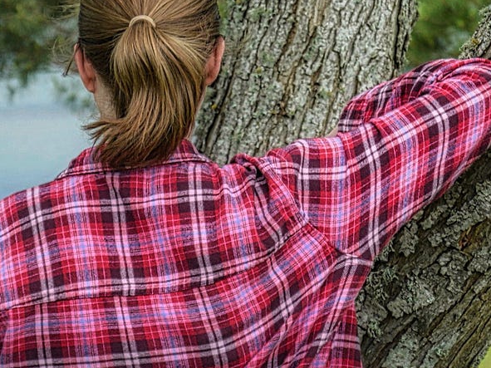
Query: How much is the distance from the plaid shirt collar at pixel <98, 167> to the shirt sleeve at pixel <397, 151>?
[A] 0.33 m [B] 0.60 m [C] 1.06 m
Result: [A]
